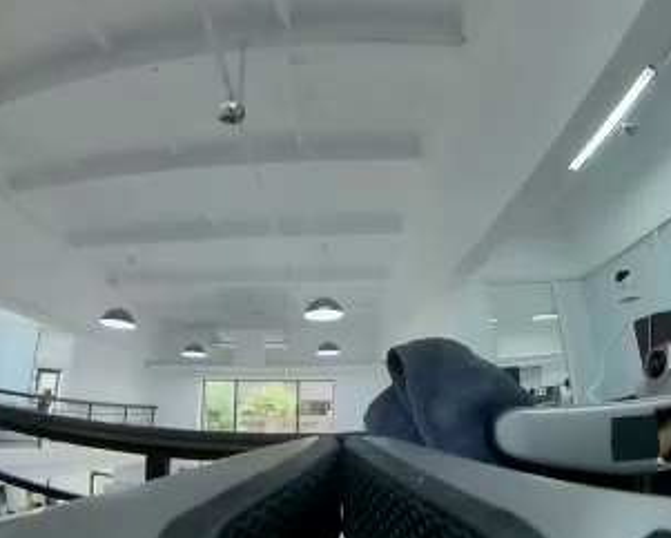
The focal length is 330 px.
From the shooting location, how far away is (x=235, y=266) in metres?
6.698

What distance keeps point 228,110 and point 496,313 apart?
443.2 centimetres

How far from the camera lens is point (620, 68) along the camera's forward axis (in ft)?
4.638

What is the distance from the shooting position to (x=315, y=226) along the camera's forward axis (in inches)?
228.84

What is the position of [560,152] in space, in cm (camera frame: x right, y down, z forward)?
(166.1, -87.0, 215.2)

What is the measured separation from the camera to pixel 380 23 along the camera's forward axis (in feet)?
9.437

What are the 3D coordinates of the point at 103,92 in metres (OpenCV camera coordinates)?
(-2.667, -2.044, 3.204)

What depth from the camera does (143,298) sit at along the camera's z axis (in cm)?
704.7

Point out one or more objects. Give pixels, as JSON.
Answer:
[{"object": "cloth", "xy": [442, 391]}]

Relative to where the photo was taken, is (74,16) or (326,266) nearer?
(74,16)

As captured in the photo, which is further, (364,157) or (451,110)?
(364,157)

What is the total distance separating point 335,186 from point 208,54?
8.621 ft

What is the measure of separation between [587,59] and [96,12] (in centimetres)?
402.3

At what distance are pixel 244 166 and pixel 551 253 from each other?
472.3cm

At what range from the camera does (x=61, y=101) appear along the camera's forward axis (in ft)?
10.378

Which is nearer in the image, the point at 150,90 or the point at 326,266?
the point at 150,90

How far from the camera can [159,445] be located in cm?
83.4

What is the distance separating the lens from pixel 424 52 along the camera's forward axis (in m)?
3.123
